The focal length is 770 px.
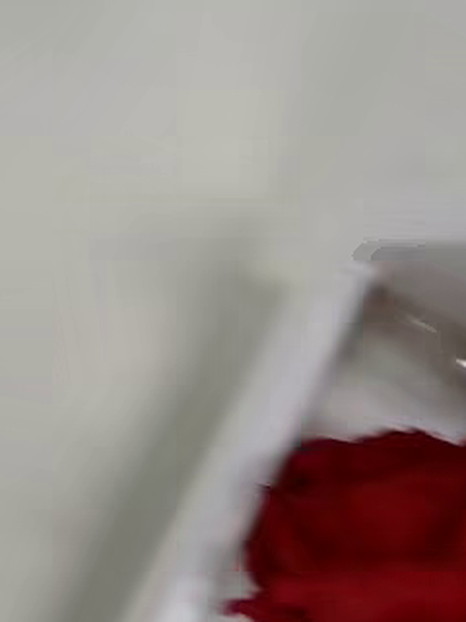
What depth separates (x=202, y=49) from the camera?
0.27 metres

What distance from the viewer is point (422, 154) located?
289 millimetres

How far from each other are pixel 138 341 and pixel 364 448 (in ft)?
0.28

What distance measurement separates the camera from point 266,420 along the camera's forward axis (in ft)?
0.78

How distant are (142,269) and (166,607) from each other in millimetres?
113

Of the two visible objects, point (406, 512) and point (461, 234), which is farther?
point (461, 234)

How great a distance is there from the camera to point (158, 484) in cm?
26.7

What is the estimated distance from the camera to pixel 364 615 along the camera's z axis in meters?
0.20

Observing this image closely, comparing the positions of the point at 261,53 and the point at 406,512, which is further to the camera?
the point at 261,53

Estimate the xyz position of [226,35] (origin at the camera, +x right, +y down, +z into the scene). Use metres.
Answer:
(-0.003, -0.093, 0.273)

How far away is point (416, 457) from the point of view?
0.22 meters

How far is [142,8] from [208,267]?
90mm

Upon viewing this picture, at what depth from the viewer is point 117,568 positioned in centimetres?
26.3

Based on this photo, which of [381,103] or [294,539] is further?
[381,103]

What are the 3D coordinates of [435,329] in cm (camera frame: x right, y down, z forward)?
(7.1, 0.7, 28.1)

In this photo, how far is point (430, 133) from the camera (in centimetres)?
28.9

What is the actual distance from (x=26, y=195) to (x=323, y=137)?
0.346ft

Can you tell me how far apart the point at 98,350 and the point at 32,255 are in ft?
0.13

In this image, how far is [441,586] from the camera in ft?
0.67

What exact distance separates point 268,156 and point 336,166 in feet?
0.08

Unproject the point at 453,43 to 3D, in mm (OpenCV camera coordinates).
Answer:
(77, -93, 291)
